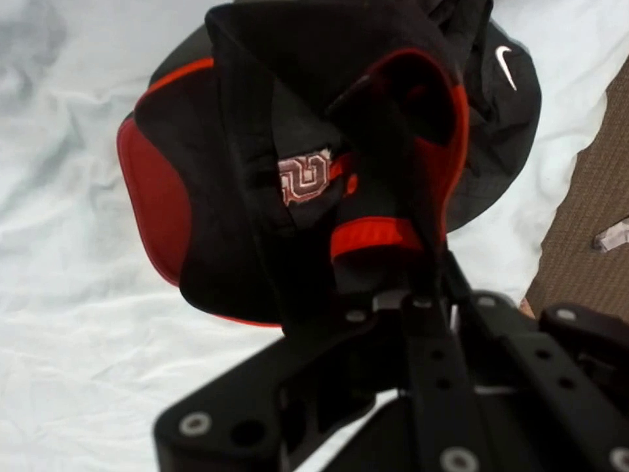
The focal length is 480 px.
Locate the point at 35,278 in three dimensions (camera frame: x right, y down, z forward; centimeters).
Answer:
(-25.9, 4.0, 46.4)

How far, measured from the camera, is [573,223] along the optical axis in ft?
4.564

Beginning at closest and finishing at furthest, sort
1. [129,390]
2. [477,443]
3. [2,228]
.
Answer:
[477,443]
[2,228]
[129,390]

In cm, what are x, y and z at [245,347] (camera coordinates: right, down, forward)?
(-7.3, 11.8, 51.4)

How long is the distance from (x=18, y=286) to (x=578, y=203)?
1376mm

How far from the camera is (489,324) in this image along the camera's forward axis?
116 mm

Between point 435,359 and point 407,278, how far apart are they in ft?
0.173

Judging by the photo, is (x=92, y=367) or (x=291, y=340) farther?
(x=92, y=367)

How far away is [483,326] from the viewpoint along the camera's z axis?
0.117 metres

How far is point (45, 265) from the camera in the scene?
0.454 m

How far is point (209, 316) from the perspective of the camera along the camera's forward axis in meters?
0.487

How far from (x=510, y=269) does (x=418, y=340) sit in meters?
0.388

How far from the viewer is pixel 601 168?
1.287 m

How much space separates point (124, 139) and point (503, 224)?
1.034ft

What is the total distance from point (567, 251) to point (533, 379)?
155.2 cm

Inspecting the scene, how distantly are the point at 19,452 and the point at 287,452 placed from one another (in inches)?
27.80

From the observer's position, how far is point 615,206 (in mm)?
1356

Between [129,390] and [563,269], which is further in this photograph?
[563,269]

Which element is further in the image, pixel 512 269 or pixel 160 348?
pixel 160 348

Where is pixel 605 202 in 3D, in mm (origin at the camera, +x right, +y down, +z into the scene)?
(845, -96, 1351)

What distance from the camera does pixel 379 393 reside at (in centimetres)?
12.4

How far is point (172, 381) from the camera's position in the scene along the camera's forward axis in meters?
0.553

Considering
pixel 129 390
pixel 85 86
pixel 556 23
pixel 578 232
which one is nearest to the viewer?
pixel 556 23
